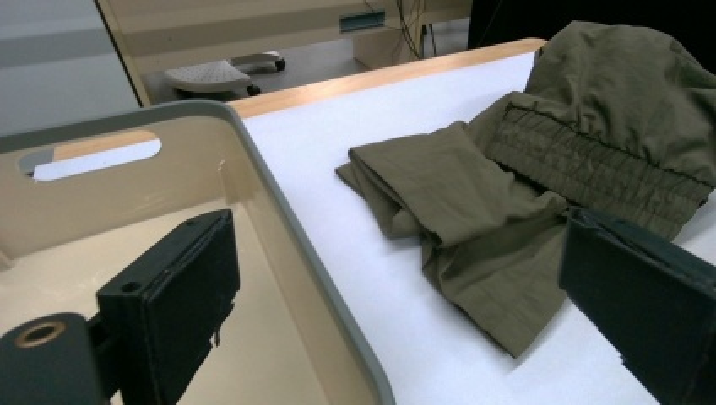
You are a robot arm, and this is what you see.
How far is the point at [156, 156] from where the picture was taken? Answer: 27.0 cm
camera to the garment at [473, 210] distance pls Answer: 25.6 cm
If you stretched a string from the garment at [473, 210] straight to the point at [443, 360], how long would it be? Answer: 10.2 cm
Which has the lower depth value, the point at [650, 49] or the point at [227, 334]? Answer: the point at [227, 334]
